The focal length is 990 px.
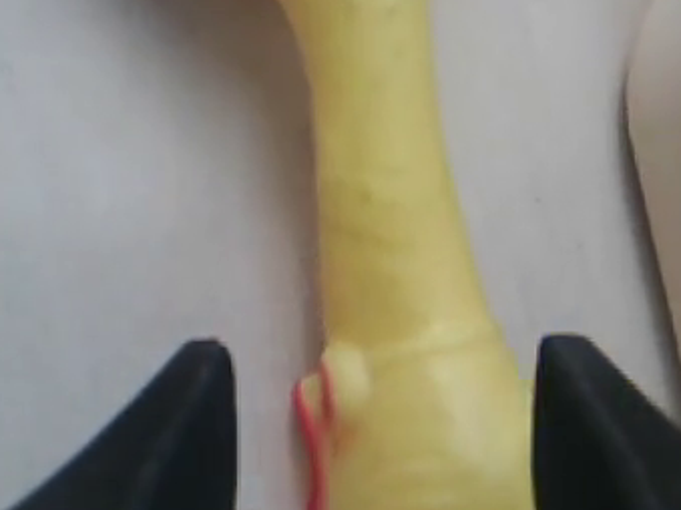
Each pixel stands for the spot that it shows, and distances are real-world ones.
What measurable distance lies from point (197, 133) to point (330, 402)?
2.35 inches

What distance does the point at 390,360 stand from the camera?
16.5 centimetres

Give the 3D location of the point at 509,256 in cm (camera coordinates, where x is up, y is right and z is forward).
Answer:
(0.0, 3.8, 22.3)

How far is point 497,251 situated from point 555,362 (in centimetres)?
11.4

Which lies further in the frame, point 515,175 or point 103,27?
point 515,175

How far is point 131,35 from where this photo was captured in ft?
0.625

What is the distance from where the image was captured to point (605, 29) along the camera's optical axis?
0.783ft

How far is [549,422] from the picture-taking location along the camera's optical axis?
0.112 metres

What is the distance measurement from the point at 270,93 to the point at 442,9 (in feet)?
0.157

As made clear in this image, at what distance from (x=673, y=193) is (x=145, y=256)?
0.117 meters

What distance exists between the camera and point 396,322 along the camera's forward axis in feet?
0.541

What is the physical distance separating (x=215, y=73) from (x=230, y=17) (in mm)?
12

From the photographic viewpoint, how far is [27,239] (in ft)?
0.593

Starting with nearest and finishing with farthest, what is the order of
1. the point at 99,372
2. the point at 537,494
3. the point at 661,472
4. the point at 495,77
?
the point at 661,472
the point at 537,494
the point at 99,372
the point at 495,77

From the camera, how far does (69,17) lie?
0.610 feet

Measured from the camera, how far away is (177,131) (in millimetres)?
193

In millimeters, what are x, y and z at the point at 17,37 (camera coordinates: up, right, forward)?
(40, -59, 182)

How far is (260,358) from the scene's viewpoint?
19.7cm

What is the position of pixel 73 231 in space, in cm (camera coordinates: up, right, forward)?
(0.4, -4.9, 18.4)

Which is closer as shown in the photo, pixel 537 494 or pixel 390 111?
pixel 537 494

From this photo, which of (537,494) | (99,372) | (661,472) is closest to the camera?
(661,472)

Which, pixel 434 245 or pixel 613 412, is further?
pixel 434 245

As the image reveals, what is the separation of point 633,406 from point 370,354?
72 millimetres
